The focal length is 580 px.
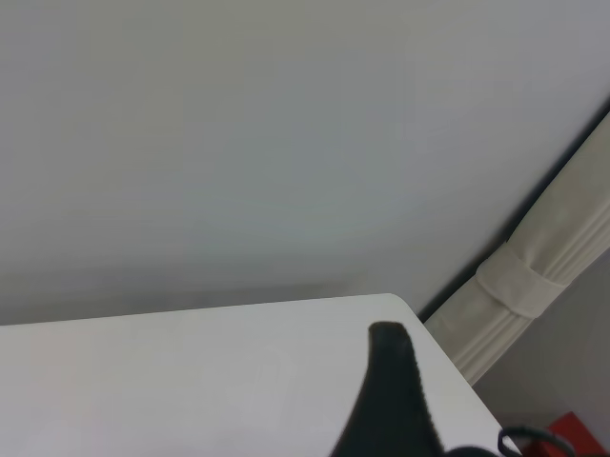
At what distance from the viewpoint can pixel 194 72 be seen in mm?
546

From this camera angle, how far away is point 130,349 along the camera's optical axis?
0.585 m

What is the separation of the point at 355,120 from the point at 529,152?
0.421 m

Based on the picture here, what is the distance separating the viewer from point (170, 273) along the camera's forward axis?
754mm

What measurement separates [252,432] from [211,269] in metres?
0.271

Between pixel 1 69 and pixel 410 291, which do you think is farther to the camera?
pixel 410 291

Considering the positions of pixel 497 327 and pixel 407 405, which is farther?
pixel 497 327

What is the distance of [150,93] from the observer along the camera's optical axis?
540 millimetres

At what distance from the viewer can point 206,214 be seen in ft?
2.308

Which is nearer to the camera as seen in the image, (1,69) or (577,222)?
(1,69)

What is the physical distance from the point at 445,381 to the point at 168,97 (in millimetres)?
528

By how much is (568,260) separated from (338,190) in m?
0.555

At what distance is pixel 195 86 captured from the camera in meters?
0.558

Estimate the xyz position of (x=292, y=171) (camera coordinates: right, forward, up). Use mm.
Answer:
(-24, 721, 79)

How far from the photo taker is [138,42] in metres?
0.497

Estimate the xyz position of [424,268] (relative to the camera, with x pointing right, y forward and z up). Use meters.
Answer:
(0.220, 1.136, -0.063)

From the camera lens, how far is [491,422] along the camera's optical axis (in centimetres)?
79.1
